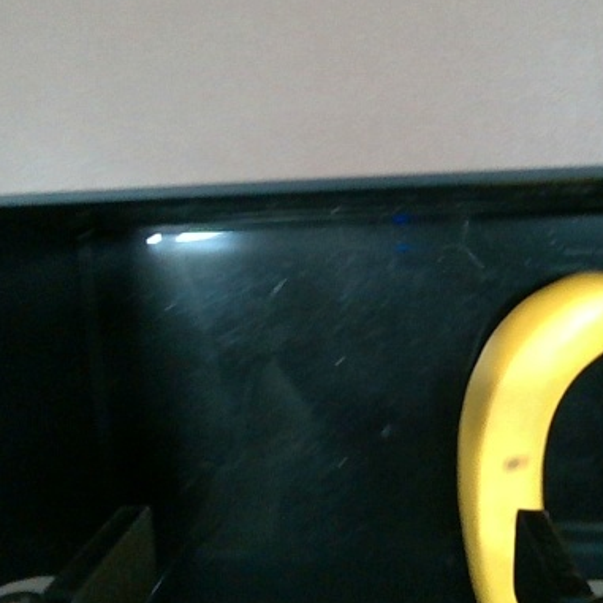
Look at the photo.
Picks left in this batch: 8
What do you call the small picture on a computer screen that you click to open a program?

An icon

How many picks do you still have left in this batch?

8 picks

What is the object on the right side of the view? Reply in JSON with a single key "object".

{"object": "banana"}

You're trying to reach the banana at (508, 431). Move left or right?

right

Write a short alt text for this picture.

A curved yellow object resting on a scuffed, dark surface with a pale area beyond it.

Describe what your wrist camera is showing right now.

I see a dark, glossy surface with scuffs and a bright reflection, with a plain pale area above it. A curved yellow object that looks like a banana is on the right, partly cut off by the edge of the view. Dark gripper fingertips show at the bottom.

